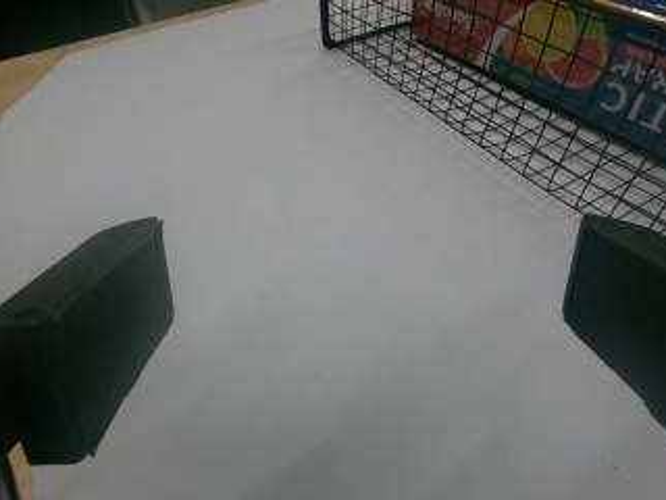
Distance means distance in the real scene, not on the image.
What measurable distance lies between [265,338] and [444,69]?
0.714ft

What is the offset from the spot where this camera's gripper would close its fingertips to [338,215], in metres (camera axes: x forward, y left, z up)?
(0.087, 0.004, 0.010)

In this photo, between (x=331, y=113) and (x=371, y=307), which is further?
(x=331, y=113)

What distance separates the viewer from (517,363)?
0.142 meters

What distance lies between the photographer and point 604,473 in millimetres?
118

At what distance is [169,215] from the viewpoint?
20.1 centimetres

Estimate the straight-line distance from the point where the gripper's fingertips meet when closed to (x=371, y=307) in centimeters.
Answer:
5.9

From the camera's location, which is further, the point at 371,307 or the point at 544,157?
the point at 544,157

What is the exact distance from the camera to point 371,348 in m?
0.149

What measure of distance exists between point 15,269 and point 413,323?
6.23 inches

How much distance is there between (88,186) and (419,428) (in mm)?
187

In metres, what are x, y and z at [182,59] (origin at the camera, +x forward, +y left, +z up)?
(0.318, 0.106, 0.134)

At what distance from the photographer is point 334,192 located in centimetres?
20.6

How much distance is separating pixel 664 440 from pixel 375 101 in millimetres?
209

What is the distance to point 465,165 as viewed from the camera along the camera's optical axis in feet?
0.708

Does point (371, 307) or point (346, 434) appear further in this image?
point (371, 307)

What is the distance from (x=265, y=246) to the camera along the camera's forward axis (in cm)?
18.4

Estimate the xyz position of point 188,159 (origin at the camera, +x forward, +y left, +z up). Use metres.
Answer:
(0.230, 0.073, 0.046)

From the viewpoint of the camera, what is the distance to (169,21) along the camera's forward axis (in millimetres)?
375

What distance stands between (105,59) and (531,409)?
0.347m

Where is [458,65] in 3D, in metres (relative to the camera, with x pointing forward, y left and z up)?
(0.288, -0.081, 0.118)

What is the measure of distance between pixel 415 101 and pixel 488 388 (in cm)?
17.8

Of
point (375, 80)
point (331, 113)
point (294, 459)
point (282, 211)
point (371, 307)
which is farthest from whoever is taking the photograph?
point (375, 80)

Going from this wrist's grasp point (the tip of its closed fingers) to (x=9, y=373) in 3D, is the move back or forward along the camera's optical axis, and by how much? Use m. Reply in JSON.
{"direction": "back", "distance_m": 0.043}

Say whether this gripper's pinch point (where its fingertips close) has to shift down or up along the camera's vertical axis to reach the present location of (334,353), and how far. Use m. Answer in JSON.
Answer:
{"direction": "down", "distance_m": 0.038}

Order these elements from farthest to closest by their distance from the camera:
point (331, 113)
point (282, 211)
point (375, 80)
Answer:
point (375, 80) → point (331, 113) → point (282, 211)

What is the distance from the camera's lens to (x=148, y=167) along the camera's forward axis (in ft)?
0.745
